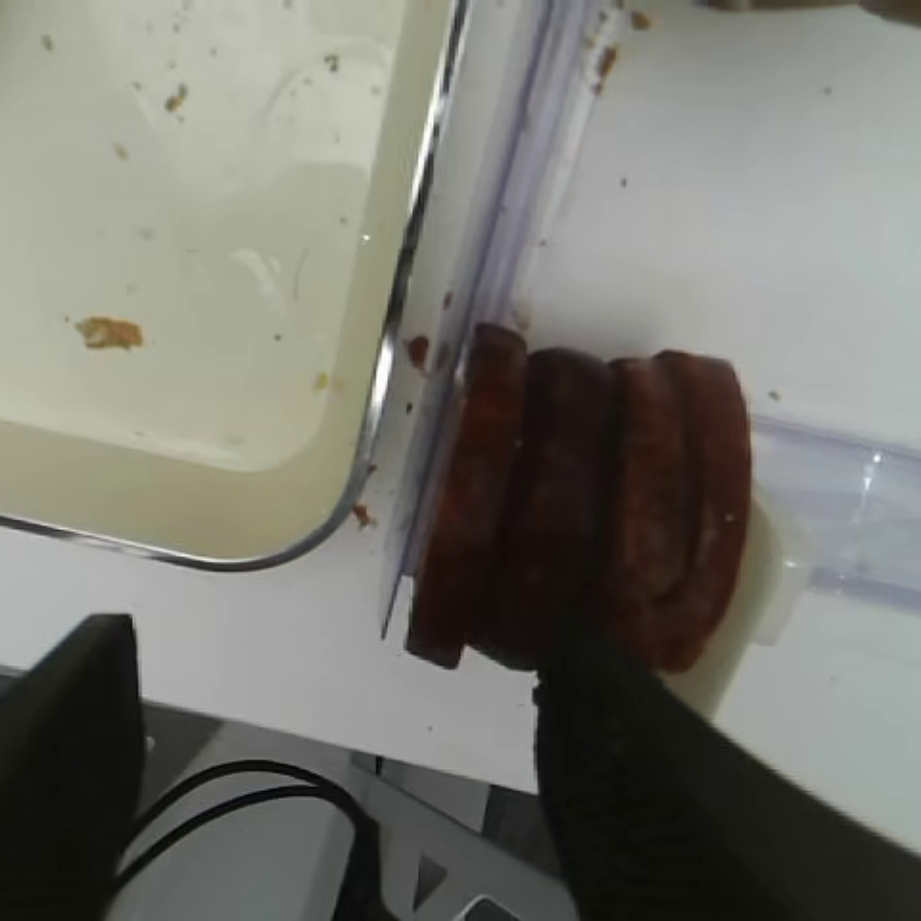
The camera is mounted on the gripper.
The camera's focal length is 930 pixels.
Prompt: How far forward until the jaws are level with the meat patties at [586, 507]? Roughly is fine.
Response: ~3 centimetres.

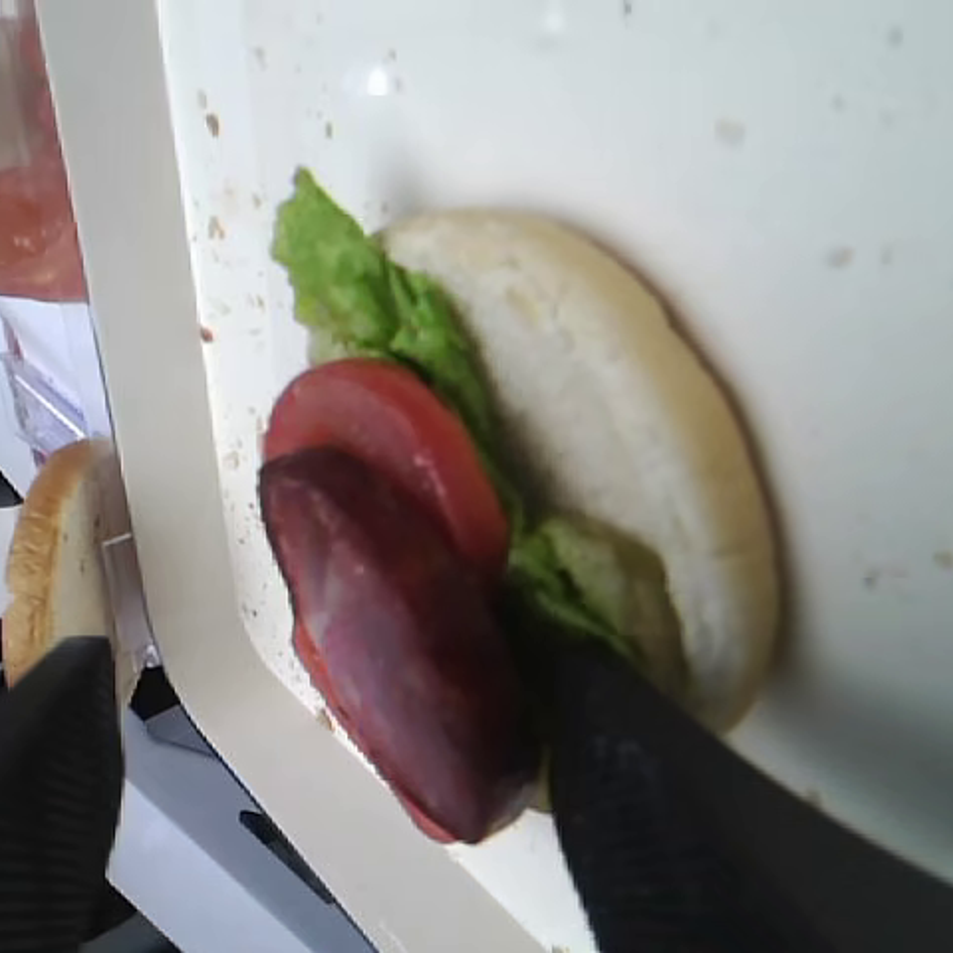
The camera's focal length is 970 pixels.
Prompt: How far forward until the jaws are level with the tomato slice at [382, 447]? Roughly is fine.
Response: ~2 centimetres.

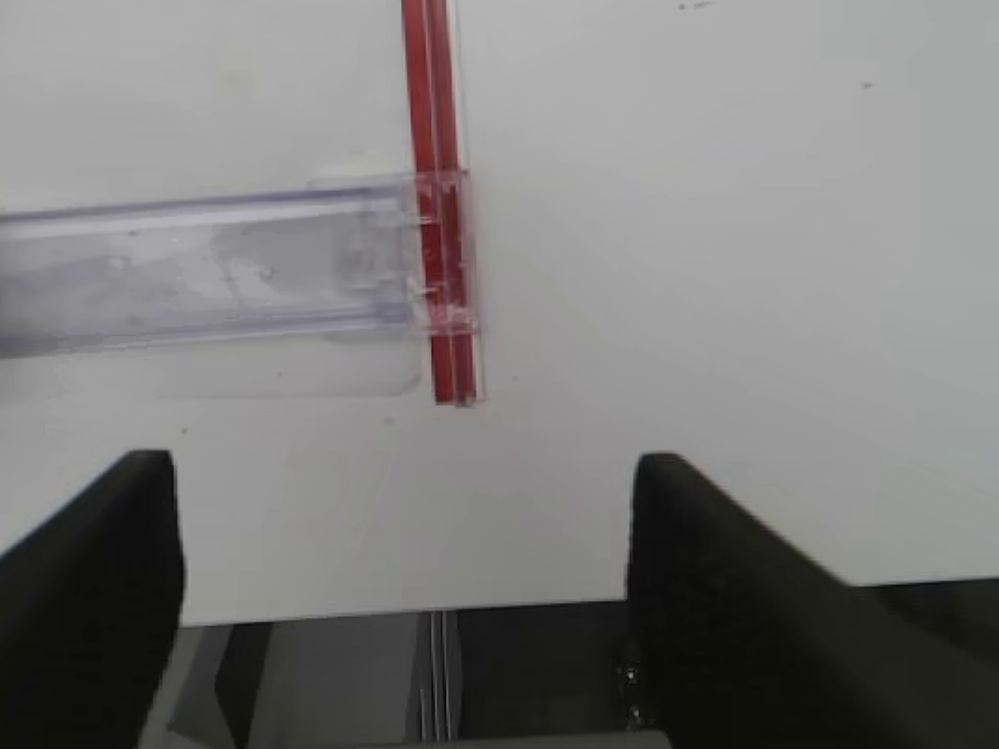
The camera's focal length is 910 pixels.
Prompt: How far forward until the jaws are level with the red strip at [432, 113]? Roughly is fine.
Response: ~11 centimetres.

